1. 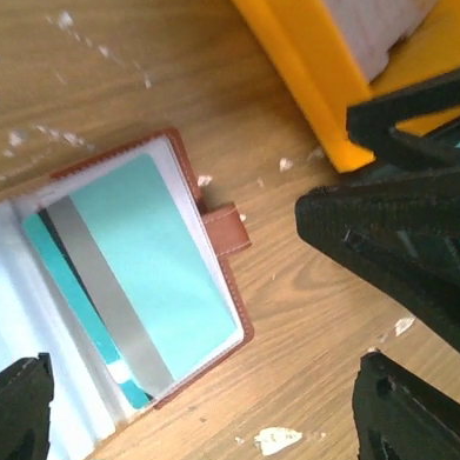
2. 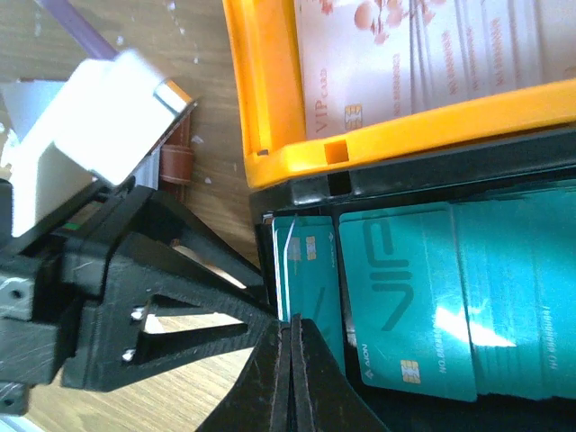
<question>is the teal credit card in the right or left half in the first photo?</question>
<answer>left</answer>
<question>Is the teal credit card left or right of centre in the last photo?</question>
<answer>right</answer>
